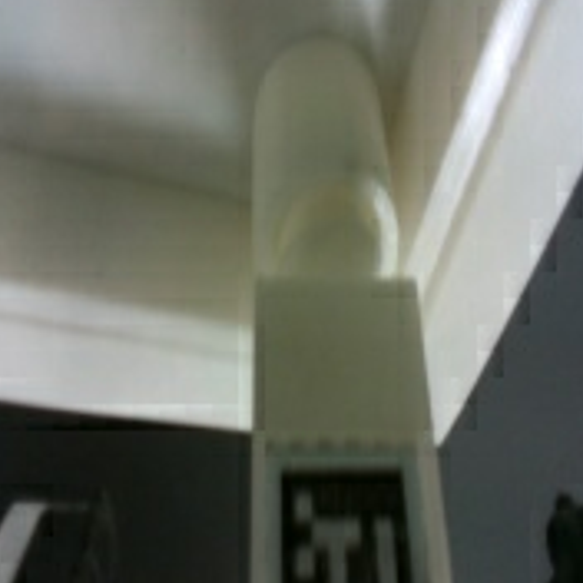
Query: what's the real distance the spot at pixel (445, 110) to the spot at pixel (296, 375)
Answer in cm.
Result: 4.6 centimetres
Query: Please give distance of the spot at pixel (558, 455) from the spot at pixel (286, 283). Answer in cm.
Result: 17.3 centimetres
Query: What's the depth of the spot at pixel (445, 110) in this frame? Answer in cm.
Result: 10.9 centimetres
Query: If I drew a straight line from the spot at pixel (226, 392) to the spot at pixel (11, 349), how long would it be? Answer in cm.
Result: 5.4 centimetres
